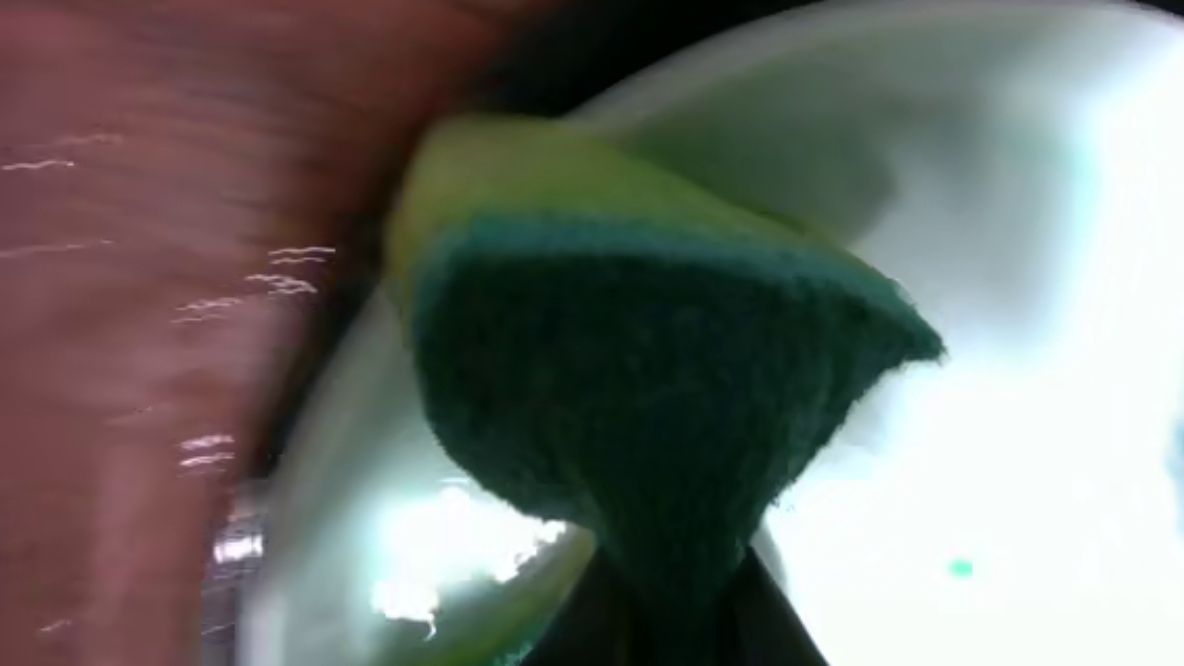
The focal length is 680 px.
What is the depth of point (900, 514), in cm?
12.6
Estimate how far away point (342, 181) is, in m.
0.091
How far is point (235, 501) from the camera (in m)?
0.102
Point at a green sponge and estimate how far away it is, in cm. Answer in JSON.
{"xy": [652, 382], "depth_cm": 7.8}
